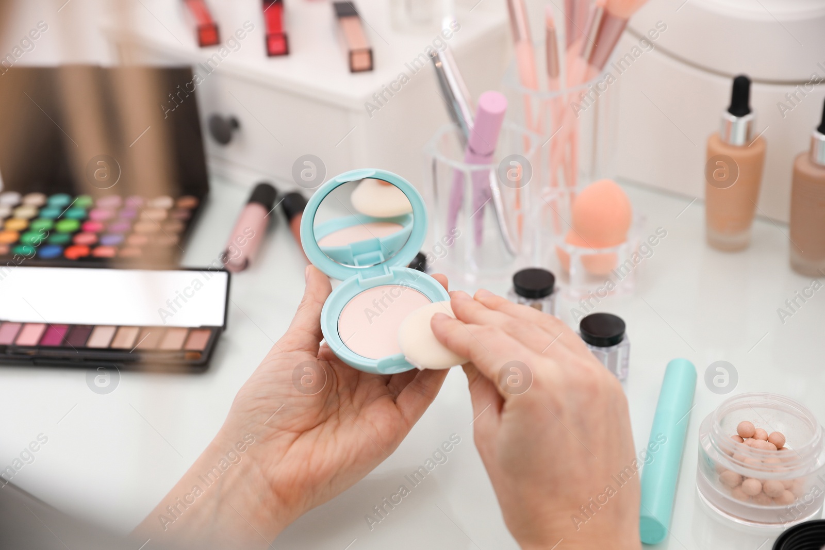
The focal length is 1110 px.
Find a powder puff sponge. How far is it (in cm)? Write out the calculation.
Pixel: (426, 339)
Edge pixels: (417, 309), (435, 368)
Size in the image = √((435 − 417)² + (368 − 309)²) = 62 px
True size ≈ 3.3 cm
Distance = focal length × true size / size in the image = 1110 × 3.3 / 62 = 59.1 cm
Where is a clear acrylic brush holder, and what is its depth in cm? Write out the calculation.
Pixel: (482, 204)
Edge pixels: (480, 284), (505, 122)
Size in the image = √((505 − 480)² + (284 − 122)²) = 164 px
True size ≈ 11.5 cm
Distance = focal length × true size / size in the image = 1110 × 11.5 / 164 = 77.8 cm
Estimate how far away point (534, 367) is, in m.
0.548
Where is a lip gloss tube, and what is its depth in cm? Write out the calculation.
Pixel: (250, 228)
Edge pixels: (232, 271), (269, 184)
Size in the image = √((269 − 232)² + (271 − 184)²) = 95 px
True size ≈ 7.0 cm
Distance = focal length × true size / size in the image = 1110 × 7.0 / 95 = 81.8 cm
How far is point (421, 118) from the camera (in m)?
0.843
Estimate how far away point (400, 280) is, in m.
0.664
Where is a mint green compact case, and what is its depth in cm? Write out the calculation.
Pixel: (367, 264)
Edge pixels: (367, 371), (369, 168)
Size in the image = √((369 − 367)² + (371 − 168)²) = 203 px
True size ≈ 12.1 cm
Distance = focal length × true size / size in the image = 1110 × 12.1 / 203 = 66.2 cm
